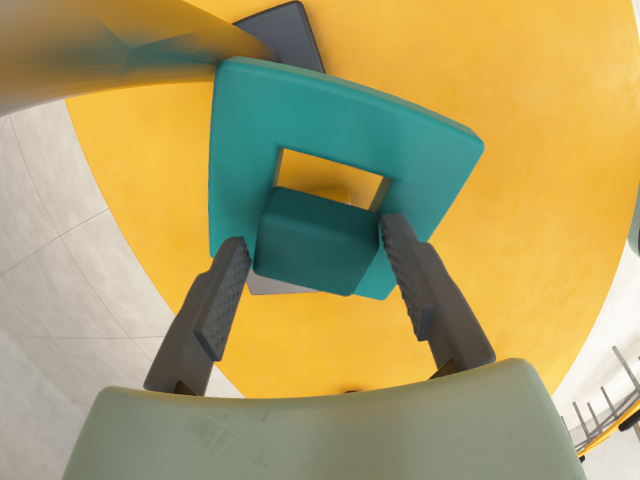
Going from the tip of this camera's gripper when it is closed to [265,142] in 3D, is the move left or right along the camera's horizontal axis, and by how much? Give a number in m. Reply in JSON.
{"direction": "left", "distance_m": 0.020}

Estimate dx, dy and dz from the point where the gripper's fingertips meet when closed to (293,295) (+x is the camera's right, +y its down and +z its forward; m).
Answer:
(-0.031, 0.073, 0.216)

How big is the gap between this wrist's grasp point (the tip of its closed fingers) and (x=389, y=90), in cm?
17.2

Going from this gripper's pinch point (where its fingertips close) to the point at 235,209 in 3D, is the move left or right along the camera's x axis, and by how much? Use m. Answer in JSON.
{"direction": "left", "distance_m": 0.041}

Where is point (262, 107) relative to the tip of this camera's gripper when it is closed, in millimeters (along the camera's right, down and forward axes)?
(-20, -50, -32)

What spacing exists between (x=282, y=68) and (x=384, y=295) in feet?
0.47

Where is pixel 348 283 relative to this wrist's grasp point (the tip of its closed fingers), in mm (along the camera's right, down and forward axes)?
(16, 23, -5)

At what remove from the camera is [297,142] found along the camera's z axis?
0.370 ft

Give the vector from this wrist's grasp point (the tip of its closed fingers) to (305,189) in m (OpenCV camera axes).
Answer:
(-0.011, -0.048, 0.144)

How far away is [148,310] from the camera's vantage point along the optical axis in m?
1.50

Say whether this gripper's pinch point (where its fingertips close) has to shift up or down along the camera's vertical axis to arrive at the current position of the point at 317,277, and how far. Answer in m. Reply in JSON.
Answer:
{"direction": "down", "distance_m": 0.020}

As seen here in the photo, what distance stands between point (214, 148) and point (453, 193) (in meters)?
0.11

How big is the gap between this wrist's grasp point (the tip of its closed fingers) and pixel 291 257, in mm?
19

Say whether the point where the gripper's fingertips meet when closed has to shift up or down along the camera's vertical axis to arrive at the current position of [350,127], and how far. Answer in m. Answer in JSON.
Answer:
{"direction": "up", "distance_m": 0.042}

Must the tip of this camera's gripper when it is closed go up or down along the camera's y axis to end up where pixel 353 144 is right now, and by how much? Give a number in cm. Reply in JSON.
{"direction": "up", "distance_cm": 3.6}

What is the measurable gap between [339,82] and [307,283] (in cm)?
9.1

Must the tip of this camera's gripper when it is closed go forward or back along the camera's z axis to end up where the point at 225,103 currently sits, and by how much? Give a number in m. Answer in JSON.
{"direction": "back", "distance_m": 0.032}

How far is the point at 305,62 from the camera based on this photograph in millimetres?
204

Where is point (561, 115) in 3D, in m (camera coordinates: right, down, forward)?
(0.268, -0.138, 0.209)

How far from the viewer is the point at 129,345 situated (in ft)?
5.74
